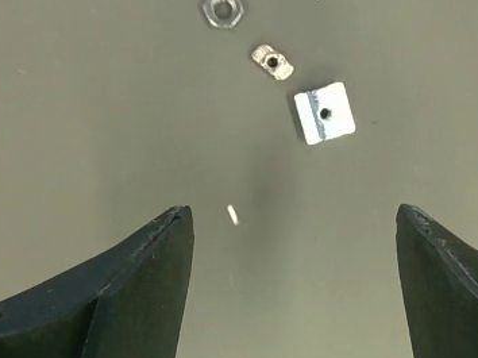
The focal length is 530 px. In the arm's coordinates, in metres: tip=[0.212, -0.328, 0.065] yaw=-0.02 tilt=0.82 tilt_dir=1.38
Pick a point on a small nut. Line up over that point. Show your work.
Small nut: at (269, 58)
Where the gripper would land: (268, 190)
Error right in the picture ~ 0.001 m
Error up in the picture ~ 0.050 m
Picture right, in the arm's axes = (cos(yaw), sin(yaw)) = (cos(-0.02), sin(-0.02)) = (1.000, -0.020)
Picture up, in the arm's axes = (-sin(yaw), cos(yaw)) = (0.020, 1.000)
Move = error right * picture right + error up * picture up = 0.001 * (1.000, -0.020) + 0.050 * (0.020, 1.000) = (0.002, 0.050) m
Target = tip + move = (0.212, -0.328) + (0.002, 0.050) = (0.214, -0.278) m
Length of the move = sqrt(0.002**2 + 0.050**2) = 0.050 m
Lined up before the move (within 0.02 m)? 0.050 >= 0.02, so no
